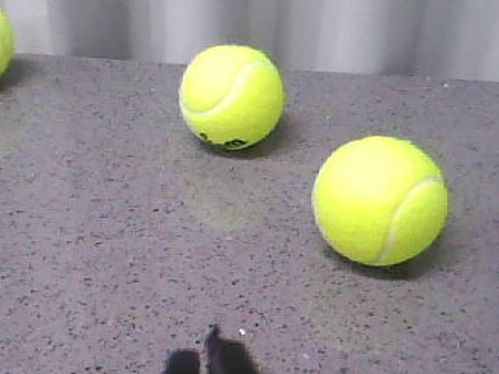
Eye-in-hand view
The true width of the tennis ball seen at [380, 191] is 6.5 centimetres.
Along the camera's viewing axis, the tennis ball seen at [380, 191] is 36.0 centimetres out.
